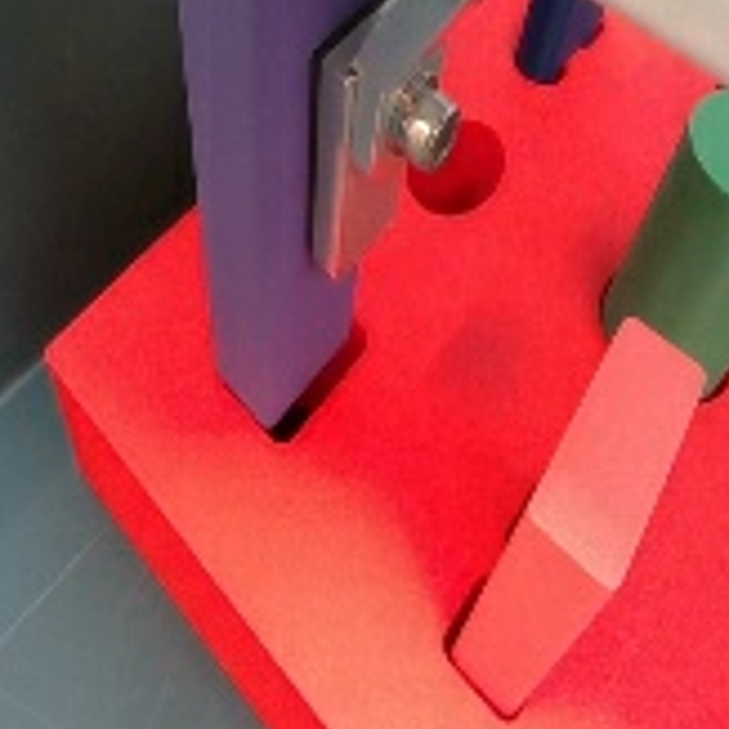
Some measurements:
1. Measure the salmon-red block at x=588, y=521 to the green peg at x=722, y=252, straight line. Round it. Reply in plain English.
~7 centimeters
2. Length of the straight line joining point x=96, y=498 and point x=547, y=534? Round it. Reply in plain English.
Around 15 centimeters, point to point.
3. If you measured from the camera, would the salmon-red block at x=588, y=521 or point x=105, y=556 be closer? Reply in plain English.
The salmon-red block at x=588, y=521.
